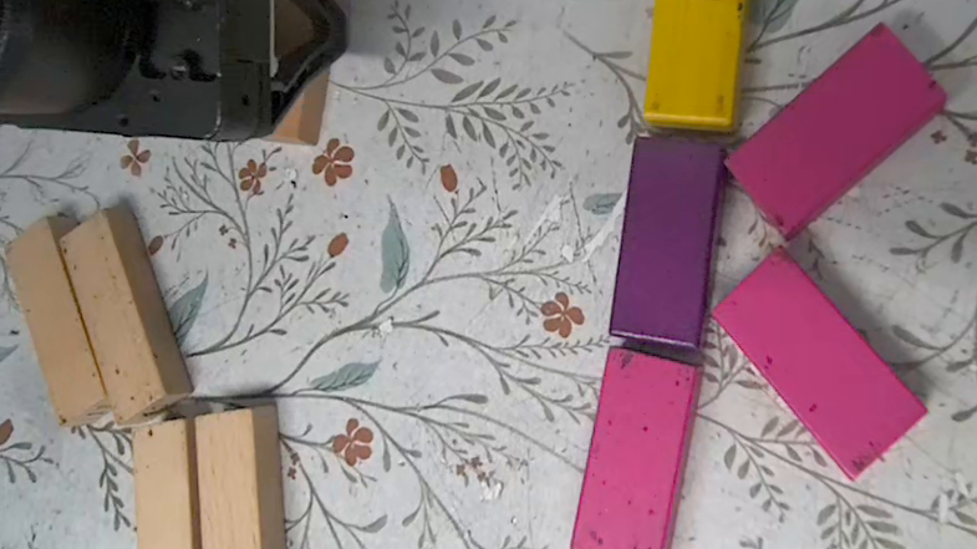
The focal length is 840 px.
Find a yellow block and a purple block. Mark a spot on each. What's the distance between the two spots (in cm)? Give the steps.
Yellow block: pixel (697, 25), depth ≈ 26.5 cm
Purple block: pixel (666, 239), depth ≈ 26.1 cm
Difference across the image ≈ 6.4 cm
Depth difference = 26.5 − 26.1 = 0.4 cm
Straight-line distance = √(difference across the image² + depth difference²) = √(6.4² + 0.4²) = 6.4 cm
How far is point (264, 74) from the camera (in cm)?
22.6
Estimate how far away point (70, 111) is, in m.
0.209
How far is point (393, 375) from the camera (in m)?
0.299
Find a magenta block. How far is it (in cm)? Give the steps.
Location: (637, 457)
Opposite edges: (589, 454), (683, 472)
Span in the image = √((683 − 589)² + (472 − 454)²) = 96 px
Real span ≈ 2.9 cm
Distance = focal length × real span ÷ span in the image = 840 × 2.9 ÷ 96 = 25.4 cm
